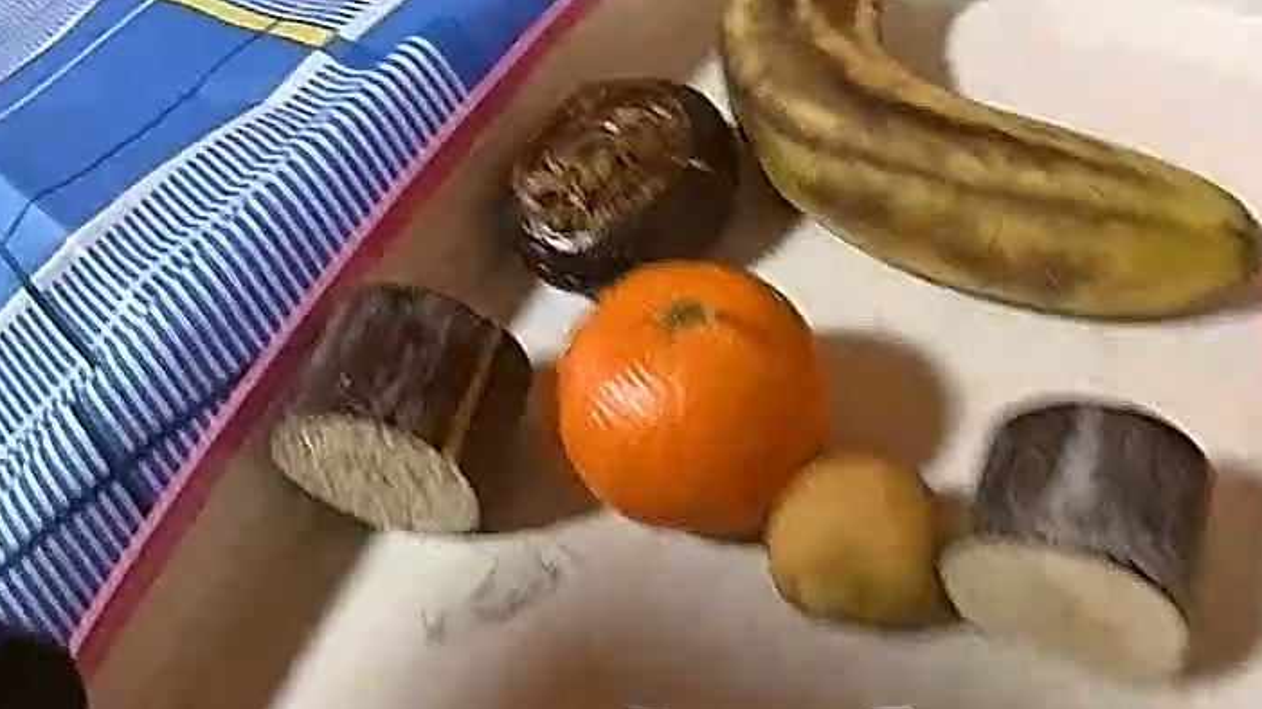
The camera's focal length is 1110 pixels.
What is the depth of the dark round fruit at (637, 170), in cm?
19.3
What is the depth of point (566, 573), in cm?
16.8
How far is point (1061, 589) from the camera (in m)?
0.129
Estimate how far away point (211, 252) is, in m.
0.193
